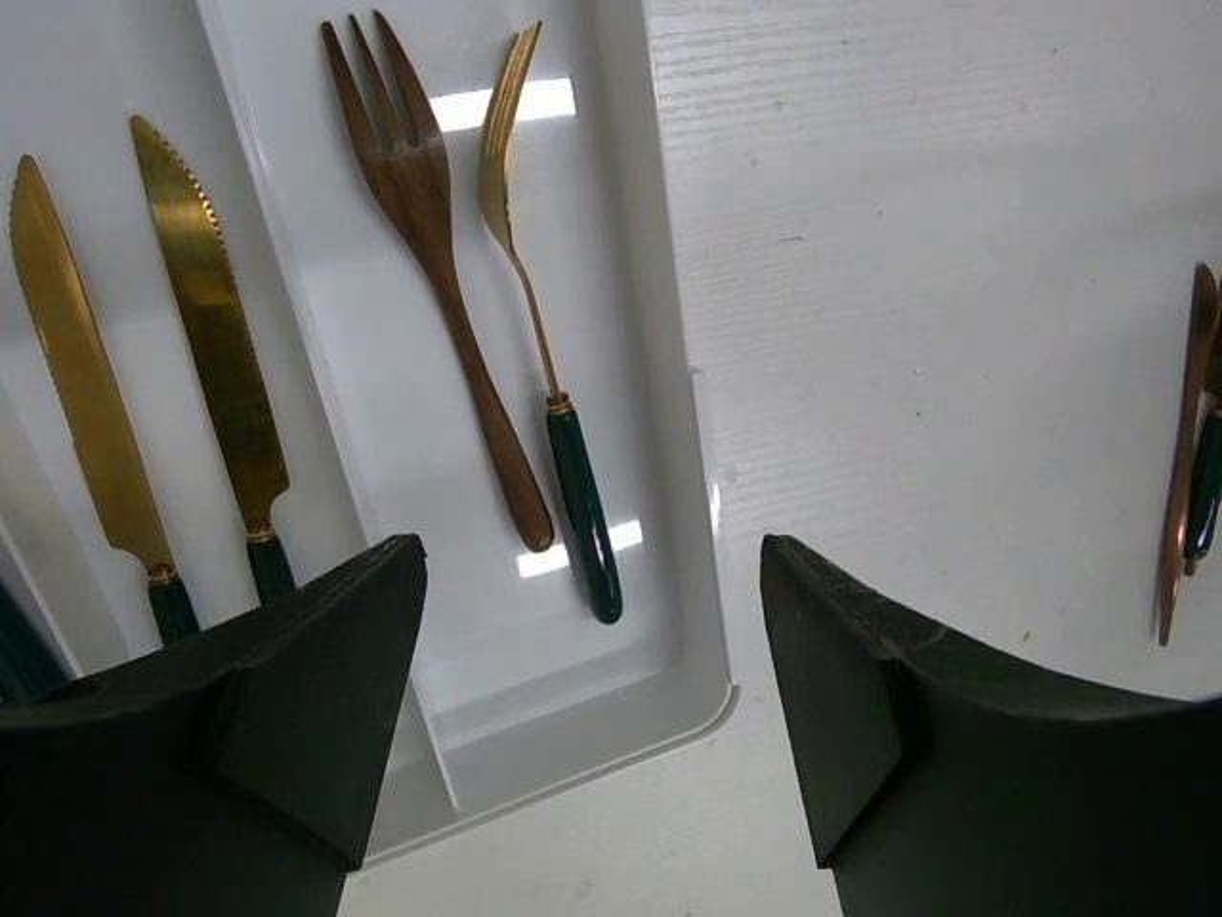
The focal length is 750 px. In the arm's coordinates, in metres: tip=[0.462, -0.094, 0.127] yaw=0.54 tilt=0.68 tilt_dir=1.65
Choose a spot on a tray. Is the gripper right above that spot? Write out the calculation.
Tray: pixel (673, 478)
Going straight down, the gripper lands at: (492, 437)
Gap right in the image ≈ 0.066 m
Gap up in the image ≈ -0.023 m
Image right, in the arm's axes = (cos(yaw), sin(yaw)) = (cos(0.54), sin(0.54)) = (0.858, 0.514)
Image up, in the arm's axes = (-sin(yaw), cos(yaw)) = (-0.514, 0.858)
Move = gap right * image right + gap up * image up = 0.066 * (0.858, 0.514) + (-0.023) * (-0.514, 0.858) = (0.068, 0.014) m
Target = tip + move = (0.462, -0.094) + (0.068, 0.014) = (0.530, -0.080) m
Length of the move = sqrt(0.068^2 + 0.014^2) = 0.069 m
Lined up (within 0.02 m)? 0.069 >= 0.02, so no
